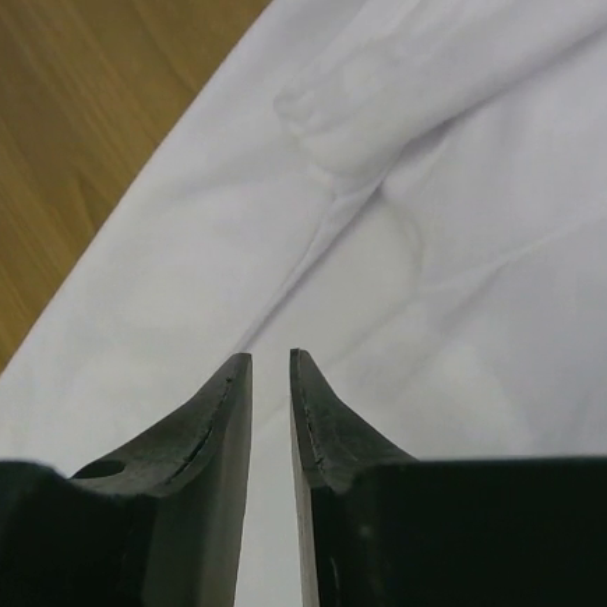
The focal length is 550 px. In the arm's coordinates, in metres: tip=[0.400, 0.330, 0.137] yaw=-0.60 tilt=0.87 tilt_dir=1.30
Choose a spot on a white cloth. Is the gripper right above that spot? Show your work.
White cloth: at (448, 182)
Going straight down, the gripper lands at: (361, 319)
Gap right in the image ≈ 0.037 m
Gap up in the image ≈ 0.058 m
Image right, in the arm's axes = (cos(yaw), sin(yaw)) = (cos(-0.60), sin(-0.60)) = (0.825, -0.565)
Image up, in the arm's axes = (-sin(yaw), cos(yaw)) = (0.565, 0.825)
Move = gap right * image right + gap up * image up = 0.037 * (0.825, -0.565) + 0.058 * (0.565, 0.825) = (0.063, 0.027) m
New position = tip + move = (0.400, 0.330) + (0.063, 0.027) = (0.463, 0.357) m
Length of the move = sqrt(0.063^2 + 0.027^2) = 0.069 m
Lined up (within 0.02 m)? 0.069 >= 0.02, so no
